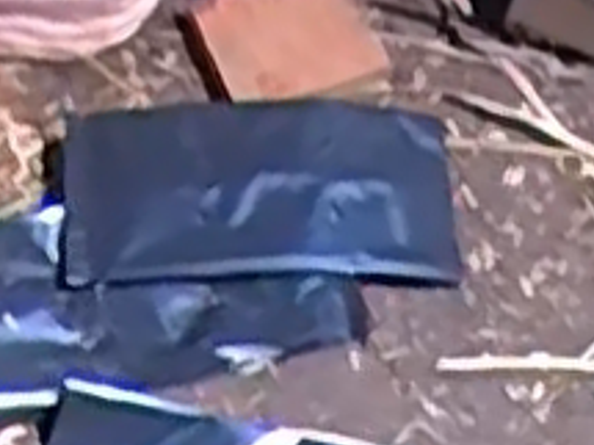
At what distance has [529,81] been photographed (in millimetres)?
695

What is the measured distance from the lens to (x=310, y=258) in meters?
0.647

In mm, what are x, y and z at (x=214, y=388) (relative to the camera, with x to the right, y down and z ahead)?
(-30, 60, 635)

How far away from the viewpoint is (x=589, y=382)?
64.7 centimetres

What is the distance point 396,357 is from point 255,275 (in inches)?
2.37

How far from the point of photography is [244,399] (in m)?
0.636

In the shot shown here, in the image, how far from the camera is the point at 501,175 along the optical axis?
0.680 m

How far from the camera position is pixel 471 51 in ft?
2.294

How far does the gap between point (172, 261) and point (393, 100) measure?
0.367 feet

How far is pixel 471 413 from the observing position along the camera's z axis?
0.641m

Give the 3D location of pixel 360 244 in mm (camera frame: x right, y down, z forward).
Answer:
(24, 8, 655)

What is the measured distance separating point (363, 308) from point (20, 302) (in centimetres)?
12.4

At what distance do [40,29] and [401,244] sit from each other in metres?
0.165

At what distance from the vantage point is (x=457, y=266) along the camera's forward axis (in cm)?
67.1

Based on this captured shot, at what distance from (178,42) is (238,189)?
8.1cm

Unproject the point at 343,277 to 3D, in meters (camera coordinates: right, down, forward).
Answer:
(0.017, 0.020, 0.650)

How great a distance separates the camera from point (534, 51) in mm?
700

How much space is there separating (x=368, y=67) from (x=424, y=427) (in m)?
0.143
